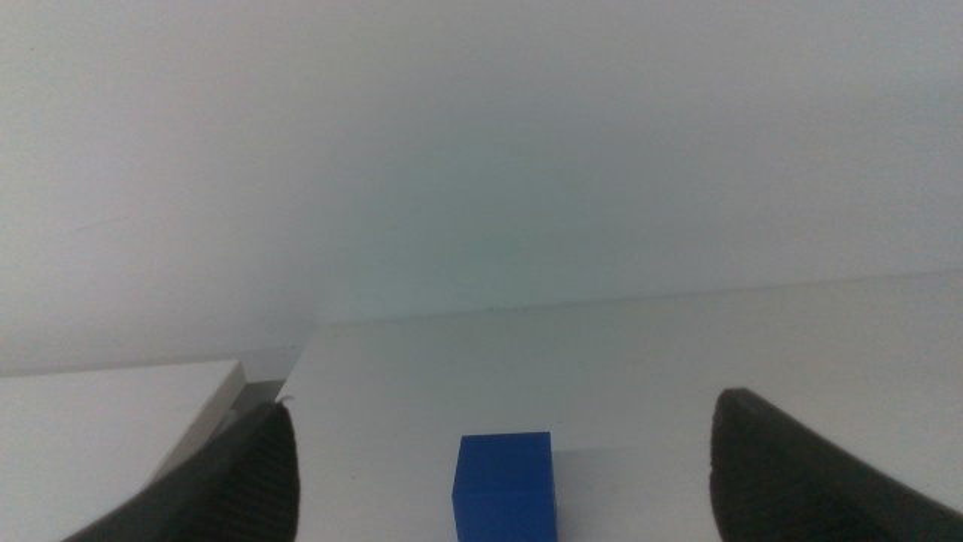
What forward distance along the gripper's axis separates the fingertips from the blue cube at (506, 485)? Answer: In the pointing direction, the distance still to close between the jaws and the blue cube at (506, 485) is 0.179 m.
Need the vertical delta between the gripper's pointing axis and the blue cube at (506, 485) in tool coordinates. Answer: In the gripper's frame, the blue cube at (506, 485)'s up/down displacement from the approach line is 0.149 m down.
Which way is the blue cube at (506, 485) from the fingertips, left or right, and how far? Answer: Lining my fingers up with the blue cube at (506, 485) takes a sideways move of 0.009 m right.
